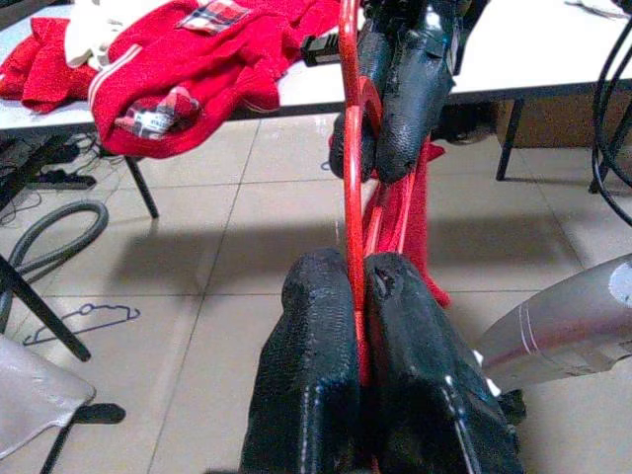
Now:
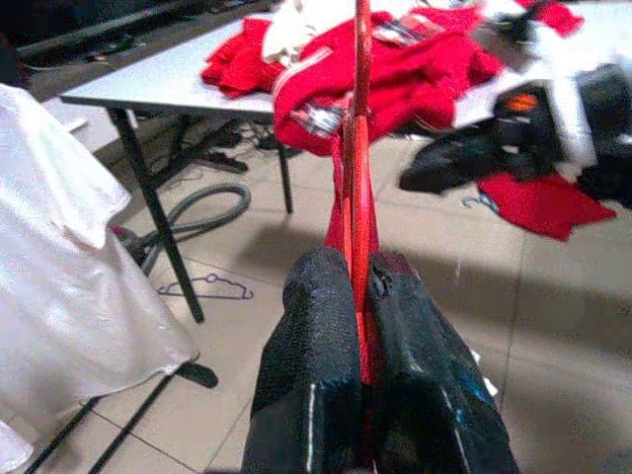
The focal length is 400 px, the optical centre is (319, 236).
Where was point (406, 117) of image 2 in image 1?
[235, 103]
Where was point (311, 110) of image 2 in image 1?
[135, 113]
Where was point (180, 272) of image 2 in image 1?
[43, 313]
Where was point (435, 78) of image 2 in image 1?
[253, 61]
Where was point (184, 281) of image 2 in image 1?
[52, 322]
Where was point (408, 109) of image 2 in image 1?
[235, 95]
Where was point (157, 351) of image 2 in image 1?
[40, 405]
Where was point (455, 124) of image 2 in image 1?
[281, 103]
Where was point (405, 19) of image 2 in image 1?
[211, 4]
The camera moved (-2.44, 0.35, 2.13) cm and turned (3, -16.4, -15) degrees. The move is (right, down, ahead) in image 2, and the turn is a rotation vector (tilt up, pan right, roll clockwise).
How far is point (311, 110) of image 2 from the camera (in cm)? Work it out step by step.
Same point in image 1: (135, 113)
Lens distortion: small
With the camera's turn undone = (135, 113) rotated by (-3, 16.4, 15) degrees = (292, 118)
Shift in x = 292 - 311 = -19 px
Pixels from centre = 292 - 319 = -27 px
Depth = (focal length · move right - pixels from centre · move ahead) / shift = (400 · (-2.44) - (-27) · 2.13) / (-19) = (-976 - (-57.51)) / (-19) = -918.49 / (-19) = 48.3 cm
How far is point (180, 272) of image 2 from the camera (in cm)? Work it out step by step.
Same point in image 1: (43, 313)
Lens distortion: small
With the camera's turn undone = (43, 313) rotated by (-3, 16.4, 15) degrees = (174, 272)
Shift in x = 174 - 180 = -6 px, too small to triangulate
Estimated depth ≈ 101.4 cm
